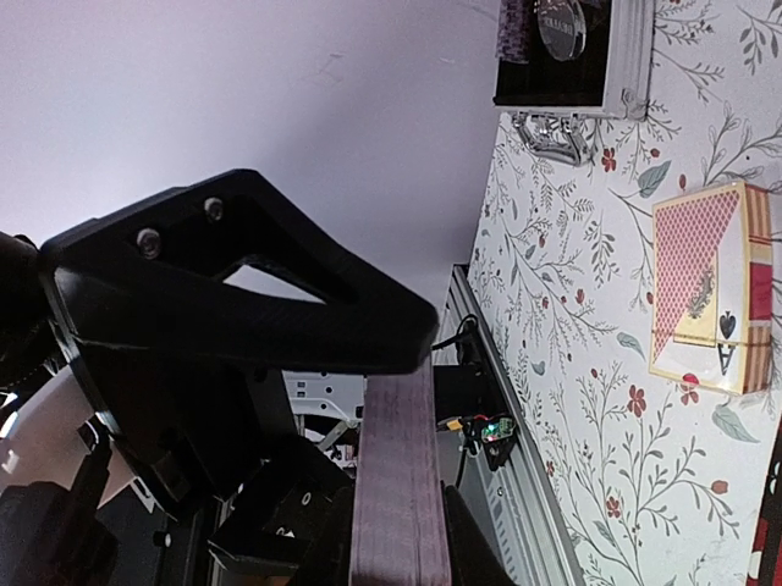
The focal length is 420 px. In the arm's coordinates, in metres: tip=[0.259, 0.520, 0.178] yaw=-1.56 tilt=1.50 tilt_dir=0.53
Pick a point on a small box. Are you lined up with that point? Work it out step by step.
Small box: pixel (712, 232)
Spot straight below the gripper: right of the image
Error right in the image ≈ 0.018 m (as if seen from straight overhead; perspective puts the point's pixel left of the landing spot)
Error up in the image ≈ 0.093 m
Image right, in the arm's axes = (cos(yaw), sin(yaw)) = (cos(-1.56), sin(-1.56)) = (0.011, -1.000)
Image up, in the arm's axes = (-sin(yaw), cos(yaw)) = (1.000, 0.011)
Move = error right × image right + error up × image up = 0.018 × (0.011, -1.000) + 0.093 × (1.000, 0.011) = (0.093, -0.017) m
Target = tip + move = (0.259, 0.520) + (0.093, -0.017) = (0.352, 0.503) m
Distance to move = √(0.093² + (-0.017)²) = 0.095 m
Lined up (within 0.02 m)? 0.095 ≥ 0.02, so no
